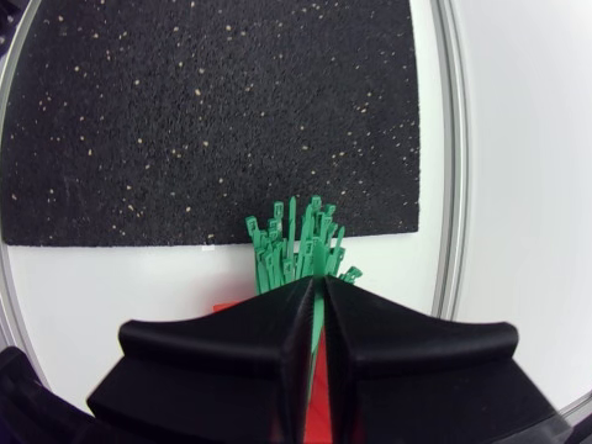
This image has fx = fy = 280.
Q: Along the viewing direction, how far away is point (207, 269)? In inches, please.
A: Looks like 12.2 inches.
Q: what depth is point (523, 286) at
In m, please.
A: It's roughly 0.339 metres from the lens.
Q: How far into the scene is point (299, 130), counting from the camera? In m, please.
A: About 0.318 metres.
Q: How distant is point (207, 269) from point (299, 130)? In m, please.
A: Best guess: 0.194 metres.
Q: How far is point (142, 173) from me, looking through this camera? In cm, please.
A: About 25.8 centimetres from the camera.
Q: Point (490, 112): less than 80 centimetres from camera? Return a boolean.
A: true
